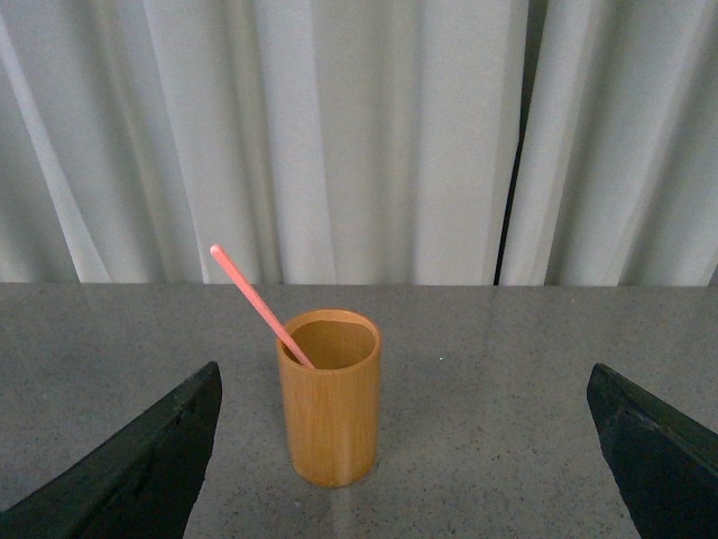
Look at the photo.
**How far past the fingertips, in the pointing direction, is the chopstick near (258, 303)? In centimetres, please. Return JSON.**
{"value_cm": 19.2}

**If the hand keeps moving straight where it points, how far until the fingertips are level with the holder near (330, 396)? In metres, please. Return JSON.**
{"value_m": 0.159}

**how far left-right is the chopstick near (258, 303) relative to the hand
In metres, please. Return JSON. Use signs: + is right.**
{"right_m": -0.081}

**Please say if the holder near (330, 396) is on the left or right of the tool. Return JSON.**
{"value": "left"}

